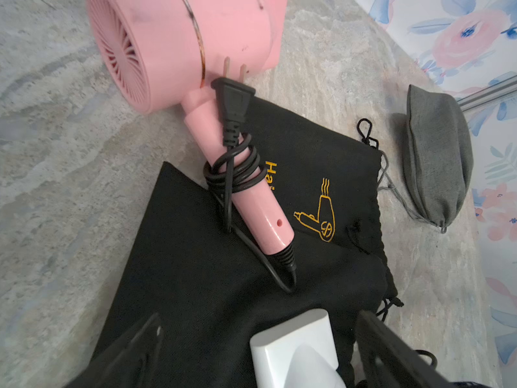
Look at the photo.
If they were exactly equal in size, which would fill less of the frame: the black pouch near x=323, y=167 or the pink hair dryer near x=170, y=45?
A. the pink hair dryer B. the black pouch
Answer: B
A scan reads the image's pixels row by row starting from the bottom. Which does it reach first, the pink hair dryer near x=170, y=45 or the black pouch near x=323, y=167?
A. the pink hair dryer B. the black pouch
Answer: B
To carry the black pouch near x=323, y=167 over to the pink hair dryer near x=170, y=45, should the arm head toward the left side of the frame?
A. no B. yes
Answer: B
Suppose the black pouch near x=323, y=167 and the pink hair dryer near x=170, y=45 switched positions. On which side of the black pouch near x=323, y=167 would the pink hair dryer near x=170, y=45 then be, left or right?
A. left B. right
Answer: B
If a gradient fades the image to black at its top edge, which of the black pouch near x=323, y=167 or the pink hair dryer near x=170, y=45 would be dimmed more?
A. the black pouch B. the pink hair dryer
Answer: B
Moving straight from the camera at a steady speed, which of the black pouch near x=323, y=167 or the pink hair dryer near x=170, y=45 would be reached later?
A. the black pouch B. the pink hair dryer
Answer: A
